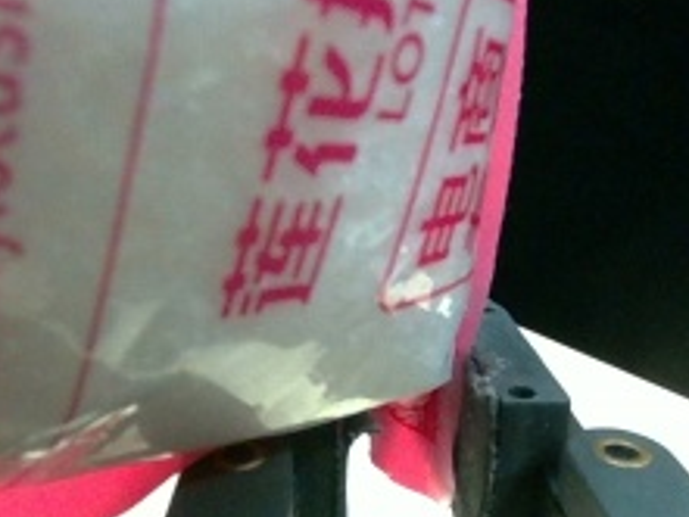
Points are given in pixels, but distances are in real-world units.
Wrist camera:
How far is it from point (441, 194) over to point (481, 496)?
Looks like 3.6cm.
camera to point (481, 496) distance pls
It's about 7.8cm away.
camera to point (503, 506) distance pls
I'd estimate 7.8cm.
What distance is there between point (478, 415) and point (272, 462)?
Estimated: 2.5cm.
